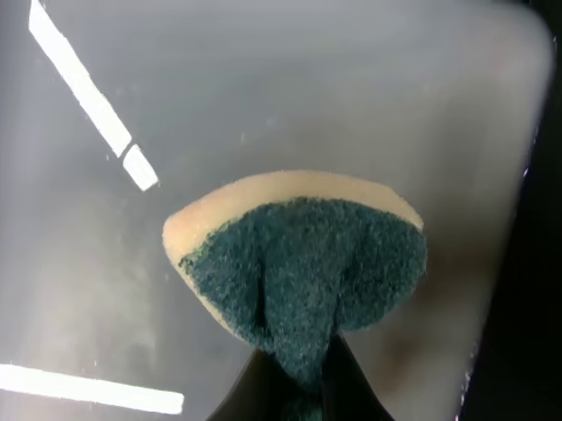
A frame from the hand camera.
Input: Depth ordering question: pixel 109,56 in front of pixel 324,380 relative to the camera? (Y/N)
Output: N.
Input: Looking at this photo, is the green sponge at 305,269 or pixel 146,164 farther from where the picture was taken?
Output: pixel 146,164
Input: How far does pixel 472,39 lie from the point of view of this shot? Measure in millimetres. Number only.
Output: 114
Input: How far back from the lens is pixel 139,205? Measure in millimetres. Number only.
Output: 117
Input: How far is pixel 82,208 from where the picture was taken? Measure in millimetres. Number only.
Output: 117
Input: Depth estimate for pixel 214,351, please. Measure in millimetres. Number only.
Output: 124
